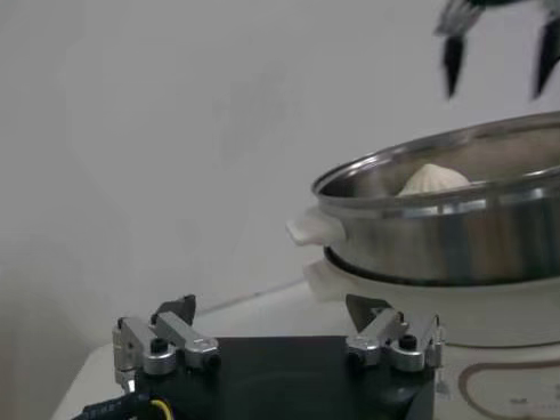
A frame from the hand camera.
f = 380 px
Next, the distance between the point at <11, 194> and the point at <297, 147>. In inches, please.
19.0 in
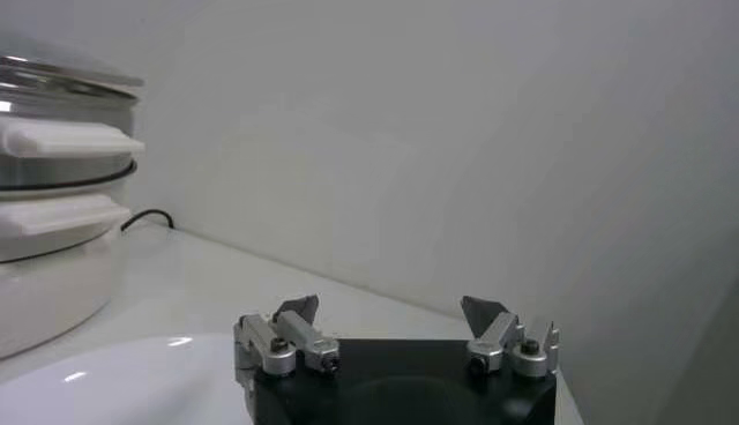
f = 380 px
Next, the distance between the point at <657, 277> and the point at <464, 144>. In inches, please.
11.8 in
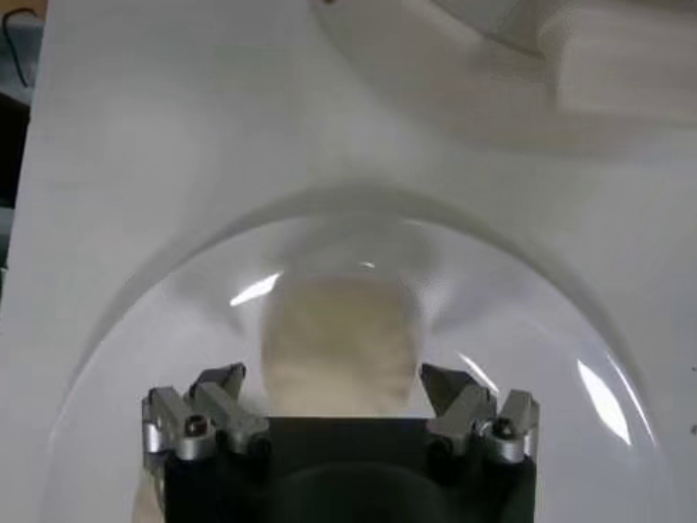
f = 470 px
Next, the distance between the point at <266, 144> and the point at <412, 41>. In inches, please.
4.3 in
